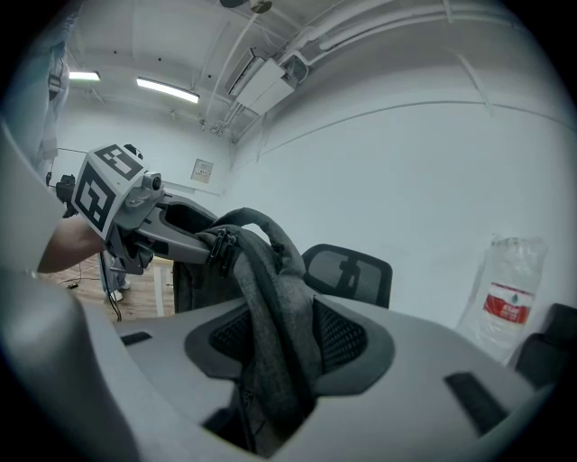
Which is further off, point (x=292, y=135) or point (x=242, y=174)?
Point (x=242, y=174)
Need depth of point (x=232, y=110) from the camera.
About 199 cm
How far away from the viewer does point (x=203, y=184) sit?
About 300 cm
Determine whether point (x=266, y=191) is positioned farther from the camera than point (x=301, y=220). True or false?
True
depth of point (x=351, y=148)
About 82 cm
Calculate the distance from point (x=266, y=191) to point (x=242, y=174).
About 109 cm
